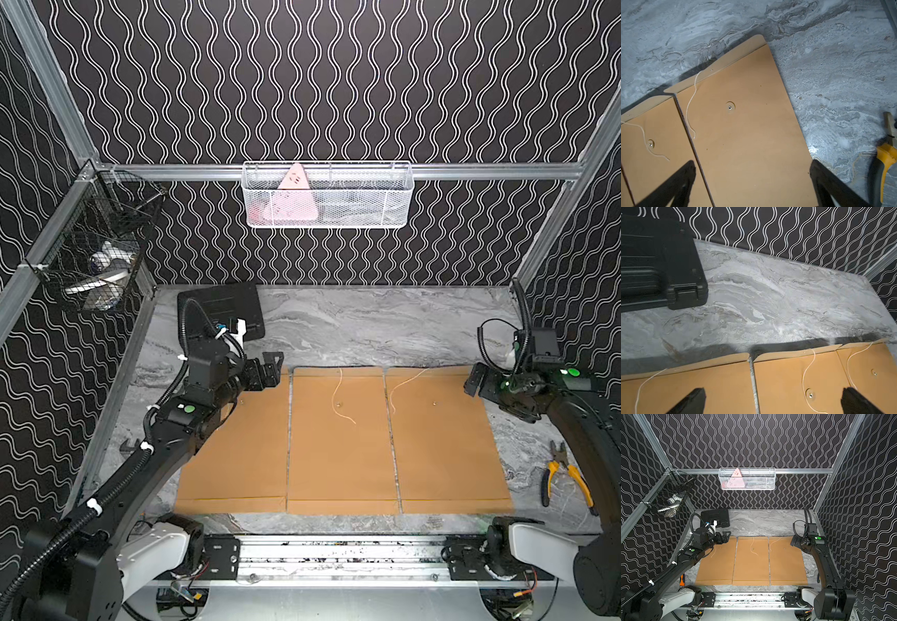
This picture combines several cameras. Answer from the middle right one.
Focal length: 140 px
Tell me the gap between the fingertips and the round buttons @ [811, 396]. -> It measures 0.256 meters.
